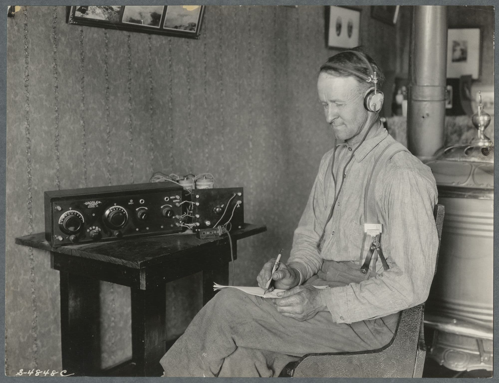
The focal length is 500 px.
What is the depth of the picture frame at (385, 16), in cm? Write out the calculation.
Edges: (370, 14), (398, 14)
Physical size ≈ 25.4 cm
Size in pixels = 398 − 370 = 28 px
Depth = focal length × physical size / size in pixels = 500 × 25.4 / 28 = 453.6 cm
